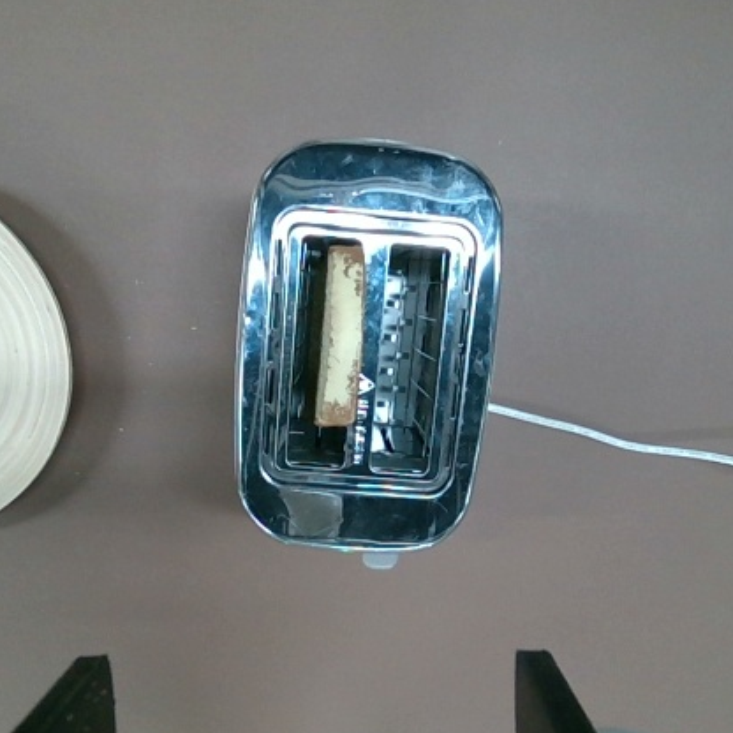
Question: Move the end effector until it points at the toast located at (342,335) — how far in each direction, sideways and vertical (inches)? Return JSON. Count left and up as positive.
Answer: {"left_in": -0.1, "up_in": 3.1}

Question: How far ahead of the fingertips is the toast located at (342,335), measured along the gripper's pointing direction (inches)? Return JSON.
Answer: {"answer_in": 8.5}

